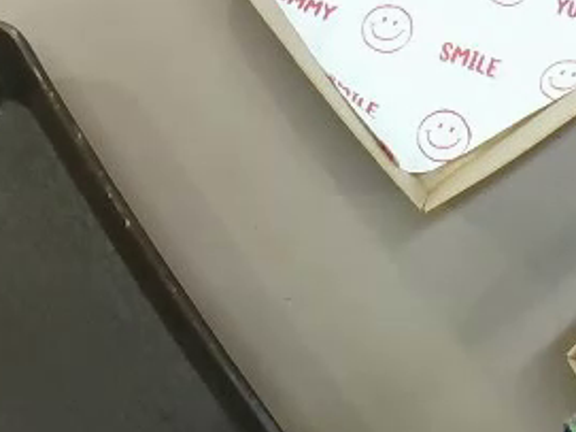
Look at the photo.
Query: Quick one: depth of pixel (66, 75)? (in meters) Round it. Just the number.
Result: 0.28
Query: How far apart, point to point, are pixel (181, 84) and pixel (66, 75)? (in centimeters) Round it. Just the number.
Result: 5
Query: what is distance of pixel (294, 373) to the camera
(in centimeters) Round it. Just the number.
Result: 25
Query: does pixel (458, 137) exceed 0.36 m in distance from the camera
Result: No.
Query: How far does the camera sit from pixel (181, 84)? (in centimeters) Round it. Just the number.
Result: 27
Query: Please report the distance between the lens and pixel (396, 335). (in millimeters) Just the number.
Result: 244
